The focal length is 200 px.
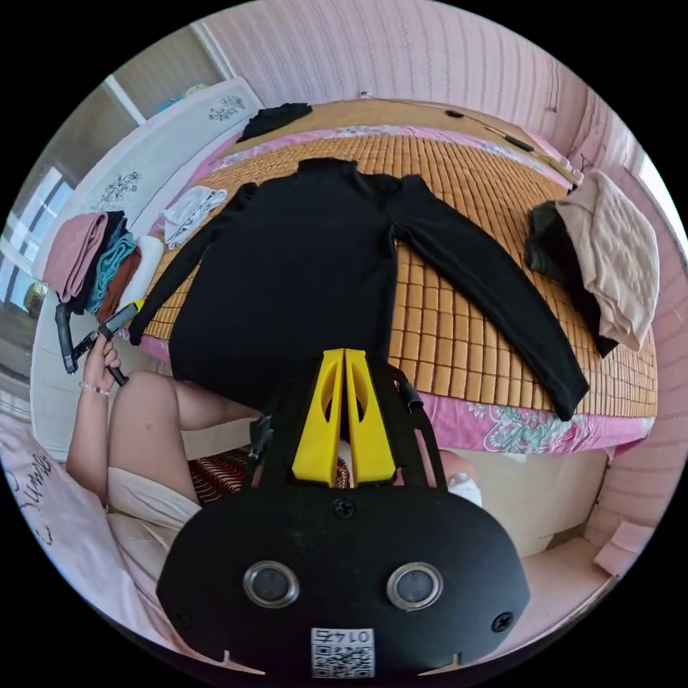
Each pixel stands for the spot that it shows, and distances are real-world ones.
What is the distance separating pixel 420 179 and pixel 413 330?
0.325 metres

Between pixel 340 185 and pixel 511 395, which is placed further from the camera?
pixel 340 185

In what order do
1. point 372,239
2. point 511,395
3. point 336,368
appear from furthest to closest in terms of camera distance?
point 372,239 > point 511,395 > point 336,368

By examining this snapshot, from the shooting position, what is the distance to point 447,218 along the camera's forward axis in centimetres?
28.2

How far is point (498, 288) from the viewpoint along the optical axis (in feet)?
0.772

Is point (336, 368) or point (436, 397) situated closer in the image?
point (336, 368)

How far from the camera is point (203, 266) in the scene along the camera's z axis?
342 millimetres

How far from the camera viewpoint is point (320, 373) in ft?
0.318

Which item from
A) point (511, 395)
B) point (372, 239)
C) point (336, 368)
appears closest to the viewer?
point (336, 368)

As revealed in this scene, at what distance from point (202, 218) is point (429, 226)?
58.6cm

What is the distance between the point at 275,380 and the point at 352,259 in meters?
0.210

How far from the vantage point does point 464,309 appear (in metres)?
0.241

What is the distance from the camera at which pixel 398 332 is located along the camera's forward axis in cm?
25.1

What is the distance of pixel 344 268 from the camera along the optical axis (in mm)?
286

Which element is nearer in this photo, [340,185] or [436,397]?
[436,397]

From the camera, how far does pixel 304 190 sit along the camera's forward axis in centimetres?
34.8

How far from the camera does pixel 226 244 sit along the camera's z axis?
345 mm

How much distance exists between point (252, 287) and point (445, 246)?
31.9 cm

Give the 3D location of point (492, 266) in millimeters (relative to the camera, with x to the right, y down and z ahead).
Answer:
(226, -128, 245)

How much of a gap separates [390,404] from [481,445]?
23.6 cm

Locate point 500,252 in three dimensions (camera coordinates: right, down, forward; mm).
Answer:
(253, -159, 247)

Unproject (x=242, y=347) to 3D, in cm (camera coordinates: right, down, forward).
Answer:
(-15.9, -0.5, 28.8)

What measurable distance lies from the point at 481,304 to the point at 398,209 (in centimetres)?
21.6
